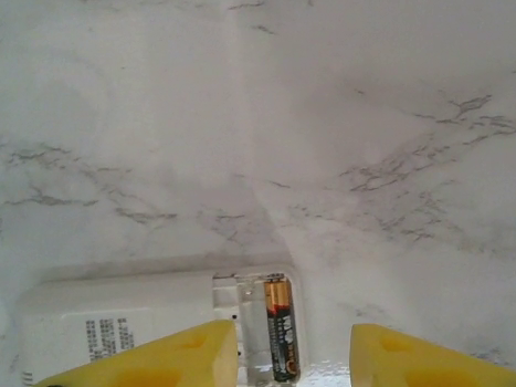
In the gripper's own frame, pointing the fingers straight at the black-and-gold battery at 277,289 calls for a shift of 0.7cm to the left and 4.8cm down.
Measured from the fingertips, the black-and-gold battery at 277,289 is 9.2cm away.
